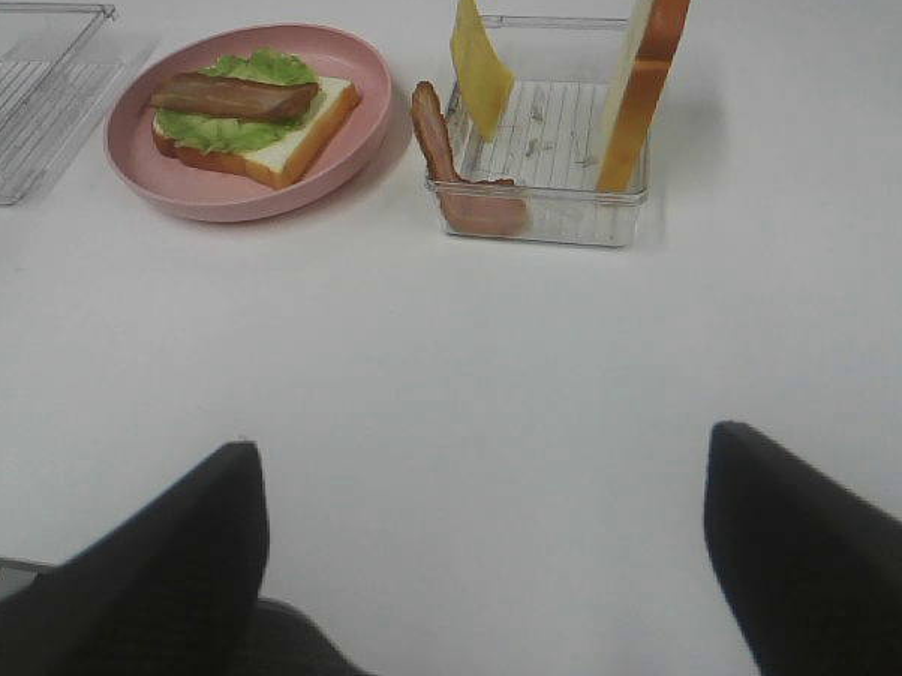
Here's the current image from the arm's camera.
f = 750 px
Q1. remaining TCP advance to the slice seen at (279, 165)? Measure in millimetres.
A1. Approx. 400mm

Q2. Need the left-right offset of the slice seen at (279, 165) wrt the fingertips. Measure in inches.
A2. Left 4.8in

